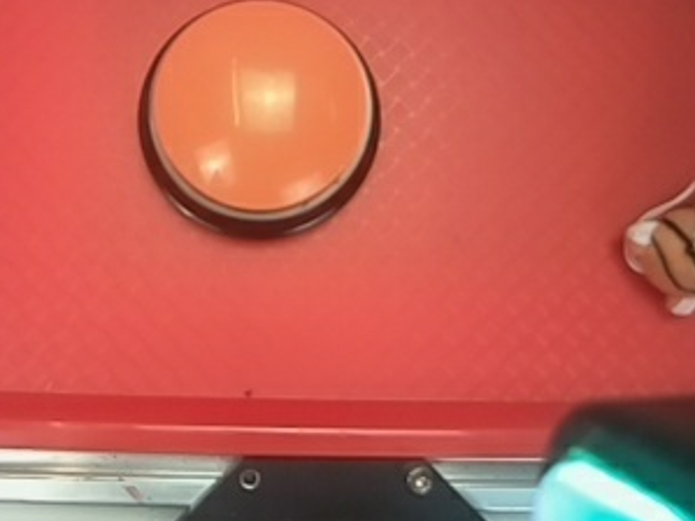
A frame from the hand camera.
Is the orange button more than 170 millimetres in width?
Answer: no
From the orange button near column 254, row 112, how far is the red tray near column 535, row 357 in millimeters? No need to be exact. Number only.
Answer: 139
